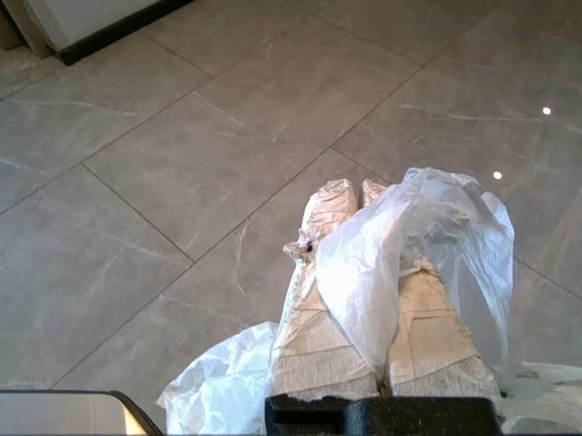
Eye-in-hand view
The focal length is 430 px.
How far off is the spot at x=275, y=99 from whoever took this picture? Use metres.
1.13

Depth comparison between the spot at x=504, y=109 and the spot at x=569, y=19: which is farther?
spot at x=569, y=19

distance the spot at x=344, y=24 and the spot at x=48, y=86
Use metres.
0.87

What's the range from the camera to the spot at x=303, y=173? Use metres.
0.98

Range to the spot at x=506, y=11? Use metres.
1.35

What's the distance between the spot at x=569, y=19 and the spot at x=275, y=99? Use metres.
1.00

Tell me the distance from the viewpoint to the spot at x=48, y=86. Use metres.
1.22

how far away is the spot at x=344, y=24 from the camera in this shot
Use metres.
1.34

